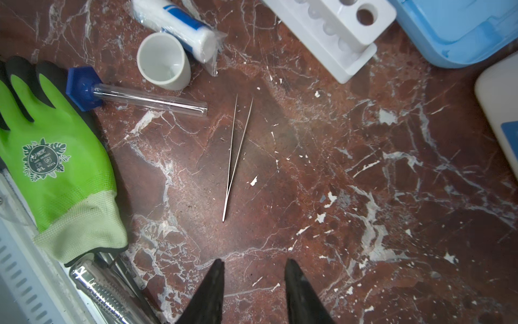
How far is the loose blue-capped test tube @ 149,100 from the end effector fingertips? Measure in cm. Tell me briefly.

Close to 19.3 cm.

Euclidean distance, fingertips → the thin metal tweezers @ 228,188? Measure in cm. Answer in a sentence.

The gap is 11.6 cm.

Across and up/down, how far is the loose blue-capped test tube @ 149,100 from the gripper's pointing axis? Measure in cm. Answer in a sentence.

Move 11.1 cm left and 5.4 cm up.

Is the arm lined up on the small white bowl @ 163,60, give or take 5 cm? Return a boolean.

false

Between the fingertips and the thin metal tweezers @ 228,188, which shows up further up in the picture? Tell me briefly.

In the picture, the thin metal tweezers @ 228,188 appears further up.

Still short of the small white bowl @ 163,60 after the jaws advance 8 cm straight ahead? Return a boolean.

true

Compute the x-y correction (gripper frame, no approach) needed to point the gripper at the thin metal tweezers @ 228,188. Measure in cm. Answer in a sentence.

It's 2.4 cm left and 2.9 cm down in the gripper's frame.

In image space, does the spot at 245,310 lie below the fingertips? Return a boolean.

True.

